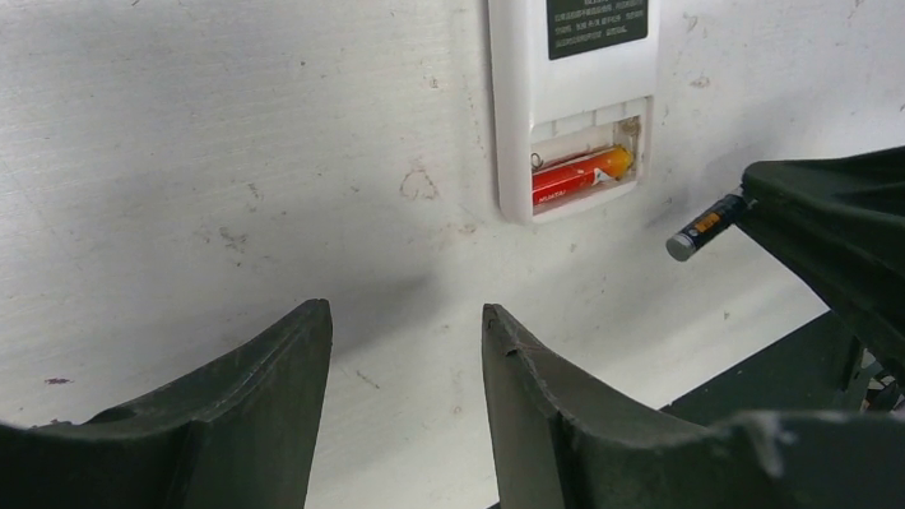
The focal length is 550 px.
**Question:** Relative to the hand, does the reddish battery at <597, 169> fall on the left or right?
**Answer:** Right

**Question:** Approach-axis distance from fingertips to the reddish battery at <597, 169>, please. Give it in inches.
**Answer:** 2.0 inches

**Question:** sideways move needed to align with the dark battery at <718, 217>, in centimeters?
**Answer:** 11.2 centimeters to the right

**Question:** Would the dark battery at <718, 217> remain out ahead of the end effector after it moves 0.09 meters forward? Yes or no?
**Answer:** No

